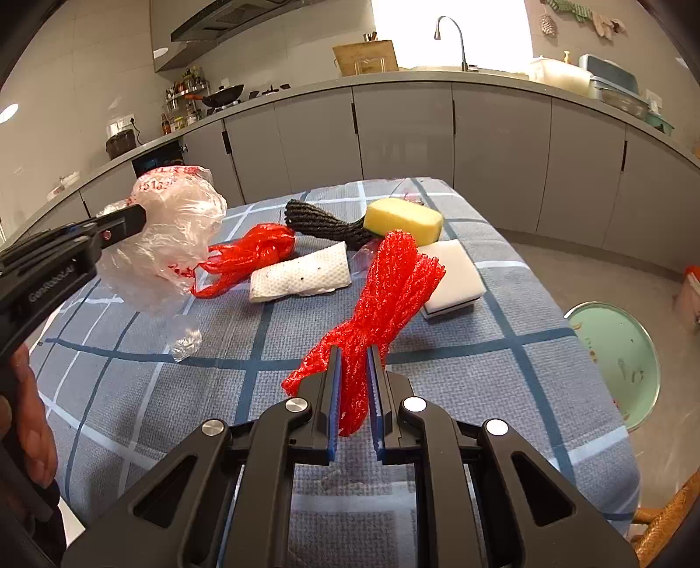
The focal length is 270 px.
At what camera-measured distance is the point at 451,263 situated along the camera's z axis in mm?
215

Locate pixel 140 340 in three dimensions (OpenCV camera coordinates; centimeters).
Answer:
(-24.1, 6.2, 23.6)

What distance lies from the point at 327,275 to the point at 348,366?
0.147 m

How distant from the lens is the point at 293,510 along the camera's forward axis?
110mm

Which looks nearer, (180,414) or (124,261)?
(124,261)

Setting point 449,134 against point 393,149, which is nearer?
point 449,134

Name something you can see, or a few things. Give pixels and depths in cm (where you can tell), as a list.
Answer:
- red foam net (390,289)
- white sponge (453,275): 21.0 cm
- yellow sponge (405,221): 23.5 cm
- white paper towel (302,273): 25.9 cm
- black net (326,227)
- green basin (619,354)

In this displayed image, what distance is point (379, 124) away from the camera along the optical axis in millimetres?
1014

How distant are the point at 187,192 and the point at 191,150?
1822mm

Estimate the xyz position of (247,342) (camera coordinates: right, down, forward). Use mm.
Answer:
(-91, 49, 224)

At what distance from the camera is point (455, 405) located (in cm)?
15.5

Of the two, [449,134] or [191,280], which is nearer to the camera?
[191,280]

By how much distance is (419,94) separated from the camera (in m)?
0.864

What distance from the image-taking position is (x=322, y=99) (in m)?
1.011

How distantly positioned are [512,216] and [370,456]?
123.3cm

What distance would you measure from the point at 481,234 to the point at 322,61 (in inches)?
68.57

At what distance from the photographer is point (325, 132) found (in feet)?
3.674

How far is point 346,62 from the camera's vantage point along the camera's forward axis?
1170 millimetres
